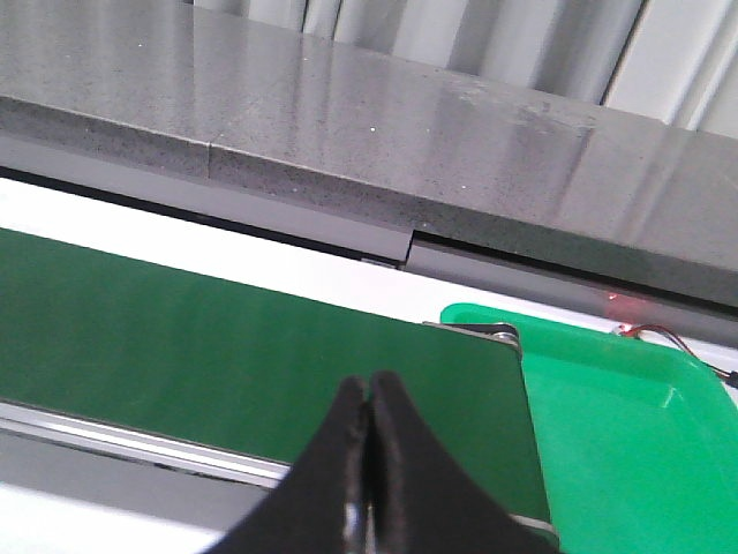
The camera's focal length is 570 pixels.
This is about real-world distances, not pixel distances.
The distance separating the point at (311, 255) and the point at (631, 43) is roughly 798 mm.
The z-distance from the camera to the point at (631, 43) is 1048 mm.
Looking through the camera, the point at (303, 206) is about 602 mm away.
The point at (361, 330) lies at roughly 414 mm from the camera.
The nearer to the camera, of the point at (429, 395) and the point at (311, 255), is the point at (429, 395).
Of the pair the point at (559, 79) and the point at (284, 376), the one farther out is the point at (559, 79).
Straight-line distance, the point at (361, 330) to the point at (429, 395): 71 mm.
